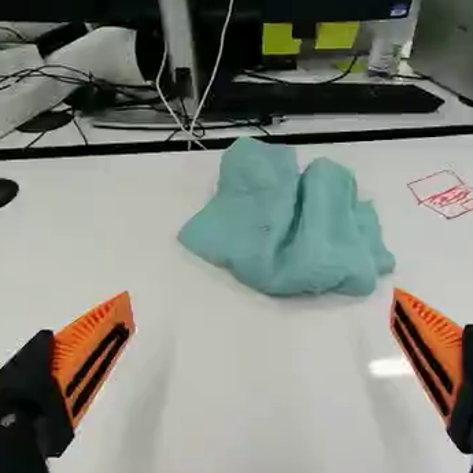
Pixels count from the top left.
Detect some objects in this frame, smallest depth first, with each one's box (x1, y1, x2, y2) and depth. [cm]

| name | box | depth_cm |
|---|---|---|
| teal cloth | [178, 138, 395, 296] | 32.6 |
| black keyboard | [203, 82, 443, 118] | 57.6 |
| yellow sticky note | [262, 23, 300, 56] | 61.3 |
| yellow sticky note | [315, 22, 359, 49] | 63.2 |

